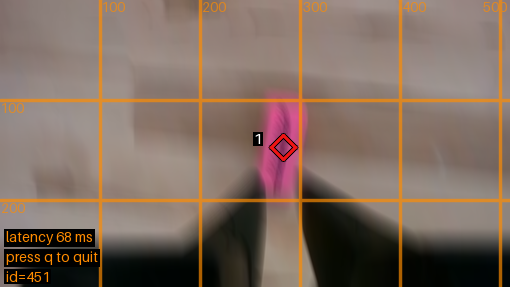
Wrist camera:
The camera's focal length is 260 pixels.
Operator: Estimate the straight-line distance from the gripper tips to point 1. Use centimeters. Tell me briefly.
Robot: The fingertips are 4.1 centimeters from point 1.
